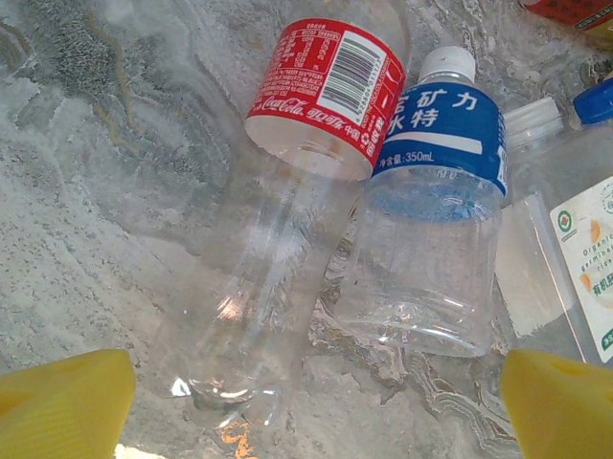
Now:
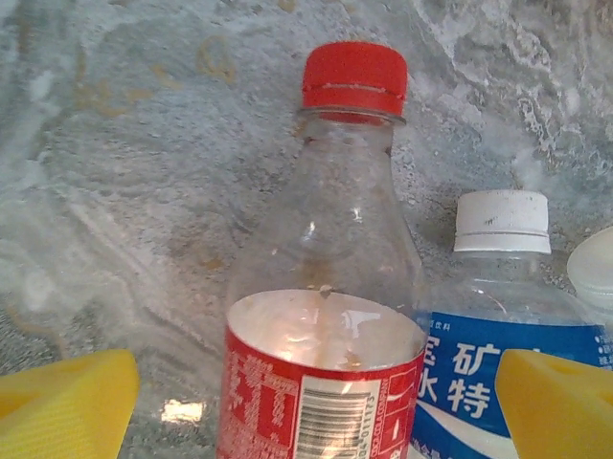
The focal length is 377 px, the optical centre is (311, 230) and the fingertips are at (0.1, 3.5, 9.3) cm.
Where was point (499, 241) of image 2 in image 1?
[447, 67]
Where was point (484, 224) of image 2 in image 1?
[440, 60]
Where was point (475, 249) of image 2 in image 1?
[433, 72]
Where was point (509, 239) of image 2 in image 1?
[453, 67]
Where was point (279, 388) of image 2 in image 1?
[327, 37]
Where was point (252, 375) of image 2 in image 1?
[308, 34]
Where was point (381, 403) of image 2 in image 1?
[383, 70]
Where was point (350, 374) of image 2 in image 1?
[372, 37]
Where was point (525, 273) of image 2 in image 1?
[461, 80]
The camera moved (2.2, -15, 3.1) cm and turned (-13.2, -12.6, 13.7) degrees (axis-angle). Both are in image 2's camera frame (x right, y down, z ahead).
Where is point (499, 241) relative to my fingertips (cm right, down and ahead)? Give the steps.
In image 1: (447, 67)
Lens distortion: small
Without the rotation = (447, 67) rotated by (13.2, 12.6, -13.7) degrees = (514, -126)
Disparity in y = -126 - 241 = -367 px
Pixels from centre = -126 - 230 = -356 px
Depth = (focal length × move down - pixels from centre × move ahead) / disparity = (377 × (-15) - (-356) × 3.1) / (-367) = (-5655 - (-1103.6)) / (-367) = -4551.4 / (-367) = 12.4 cm
Right of the camera = (x - centre x) × depth / focal length = (499 - 311) × 12.4 / 377 = 6.2 cm
Down from the camera = (y - centre y) × depth / focal length = (241 - 230) × 12.4 / 377 = 0.4 cm
Offset = (right, down, depth) - fingertips = (6.2, 0.4, 12.4) - (0.1, 3.5, 9.3) = (6.1, -3.1, 3.1) cm
Would the fingertips close on that exact spot? no
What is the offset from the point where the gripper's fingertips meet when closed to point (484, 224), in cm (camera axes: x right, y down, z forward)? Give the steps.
In image 1: (440, 60)
Lens distortion: small
Without the rotation = (440, 60) rotated by (13.2, 12.6, -13.7) degrees = (502, -132)
Disparity in y = -132 - 224 = -356 px
Pixels from centre = -132 - 230 = -362 px
Depth = (focal length × move down - pixels from centre × move ahead) / disparity = (377 × (-15) - (-362) × 3.1) / (-356) = (-5655 - (-1122.2)) / (-356) = -4532.8 / (-356) = 12.7 cm
Right of the camera = (x - centre x) × depth / focal length = (484 - 311) × 12.7 / 377 = 5.8 cm
Down from the camera = (y - centre y) × depth / focal length = (224 - 230) × 12.7 / 377 = -0.2 cm
Offset = (right, down, depth) - fingertips = (5.8, -0.2, 12.7) - (0.1, 3.5, 9.3) = (5.7, -3.7, 3.4) cm
Would the fingertips close on that exact spot? no
